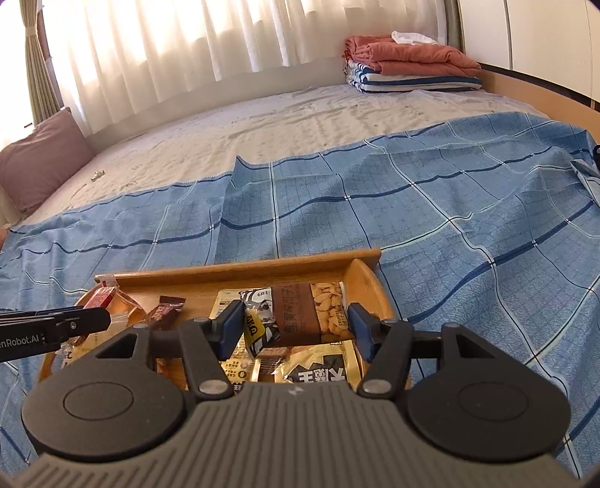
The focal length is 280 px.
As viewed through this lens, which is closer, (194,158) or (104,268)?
(104,268)

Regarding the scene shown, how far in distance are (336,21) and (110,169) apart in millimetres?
1252

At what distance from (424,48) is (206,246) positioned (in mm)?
1094

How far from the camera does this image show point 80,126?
1216mm

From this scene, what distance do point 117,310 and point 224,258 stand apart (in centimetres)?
15.0

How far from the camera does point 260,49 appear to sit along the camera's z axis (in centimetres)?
112.2

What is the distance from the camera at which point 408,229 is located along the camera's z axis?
1.072ft

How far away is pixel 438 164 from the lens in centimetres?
43.4

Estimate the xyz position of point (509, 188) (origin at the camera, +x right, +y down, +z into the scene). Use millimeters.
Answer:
(333, -81, 341)

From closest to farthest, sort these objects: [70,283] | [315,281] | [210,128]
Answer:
[315,281] < [70,283] < [210,128]

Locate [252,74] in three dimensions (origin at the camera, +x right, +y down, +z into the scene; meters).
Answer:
(-0.223, -0.826, 1.220)

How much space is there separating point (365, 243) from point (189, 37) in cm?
138.5

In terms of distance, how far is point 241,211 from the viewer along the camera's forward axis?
408 mm

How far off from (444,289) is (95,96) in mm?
1803

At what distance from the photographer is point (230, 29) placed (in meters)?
1.049

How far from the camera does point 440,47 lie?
0.837 metres

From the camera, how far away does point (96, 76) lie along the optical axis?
106.1cm

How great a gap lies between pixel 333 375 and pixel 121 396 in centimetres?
17.1

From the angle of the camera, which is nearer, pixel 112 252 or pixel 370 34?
pixel 112 252

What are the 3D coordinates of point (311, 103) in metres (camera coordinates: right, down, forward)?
(0.053, -0.522, 0.983)

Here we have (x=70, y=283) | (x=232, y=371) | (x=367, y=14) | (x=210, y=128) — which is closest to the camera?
(x=232, y=371)

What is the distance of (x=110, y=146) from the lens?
1.342m
